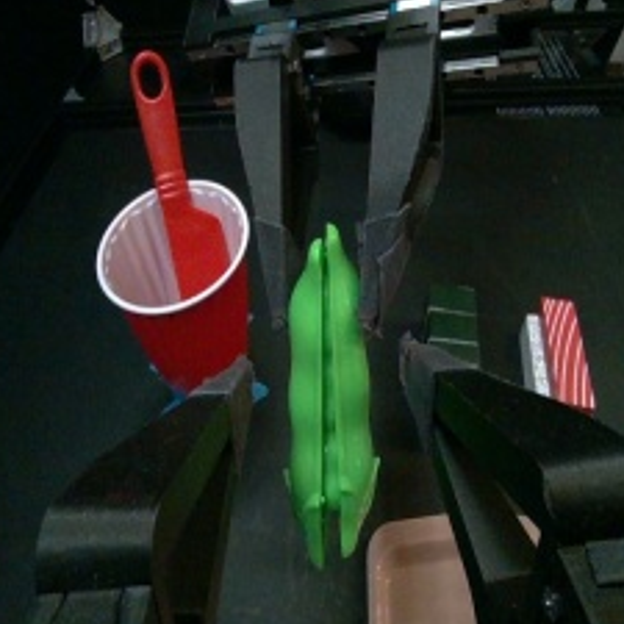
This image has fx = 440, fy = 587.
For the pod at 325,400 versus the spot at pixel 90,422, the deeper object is the spot at pixel 90,422.
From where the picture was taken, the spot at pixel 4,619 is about 0.292 m away.
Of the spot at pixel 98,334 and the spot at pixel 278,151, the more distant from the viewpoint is the spot at pixel 98,334.
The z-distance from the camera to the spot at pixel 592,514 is 0.063 m.
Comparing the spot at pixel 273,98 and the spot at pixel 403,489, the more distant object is the spot at pixel 403,489.
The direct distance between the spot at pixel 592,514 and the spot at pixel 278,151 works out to 0.124 m.
